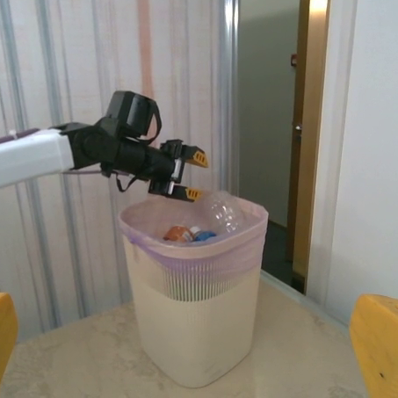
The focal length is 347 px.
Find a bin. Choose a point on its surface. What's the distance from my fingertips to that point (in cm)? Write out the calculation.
Where the fingertips would meet: at (182, 310), depth ≈ 9.4 cm
Bin: at (195, 327), depth ≈ 58.3 cm
Ahead = object depth − fingertip depth = 58.3 − 9.4 = 48.9 cm
Right of the fingertips ≈ 2.6 cm
Down from the fingertips ≈ 20.6 cm
Total distance = √(ahead² + right² + down²) = √(48.9² + 2.6² + 20.6²) = 53.1 cm
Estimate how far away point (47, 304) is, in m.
0.854
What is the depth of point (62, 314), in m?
0.881
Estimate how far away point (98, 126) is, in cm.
49.6
